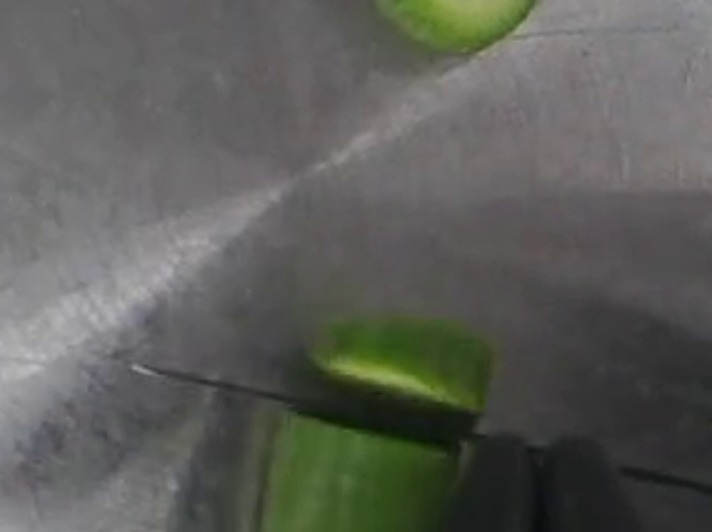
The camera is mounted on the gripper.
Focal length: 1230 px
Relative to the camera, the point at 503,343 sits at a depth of 18.2 centimeters.
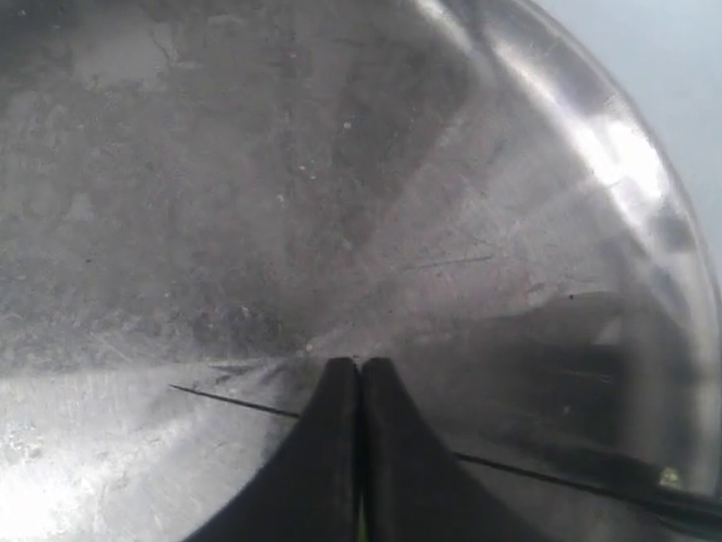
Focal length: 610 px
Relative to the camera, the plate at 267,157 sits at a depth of 17.1 centimeters.
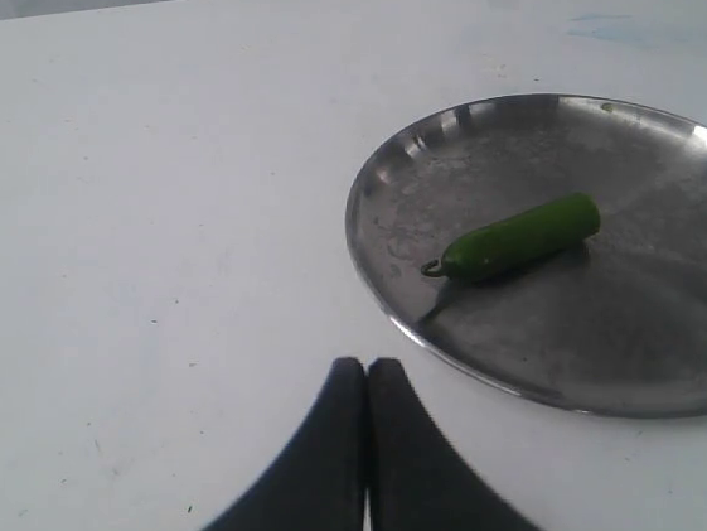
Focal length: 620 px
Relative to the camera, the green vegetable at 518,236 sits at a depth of 30.6 centimeters.
